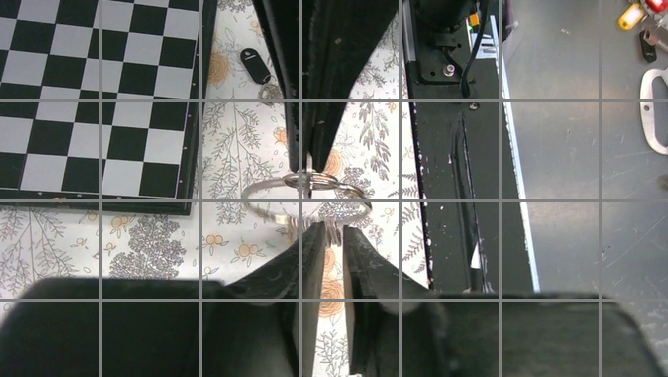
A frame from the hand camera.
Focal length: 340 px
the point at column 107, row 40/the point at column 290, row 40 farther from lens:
point at column 107, row 40
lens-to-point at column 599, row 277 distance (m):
0.398
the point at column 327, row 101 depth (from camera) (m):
0.104
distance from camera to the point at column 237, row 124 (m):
0.379
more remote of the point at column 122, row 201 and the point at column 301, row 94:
point at column 122, row 201
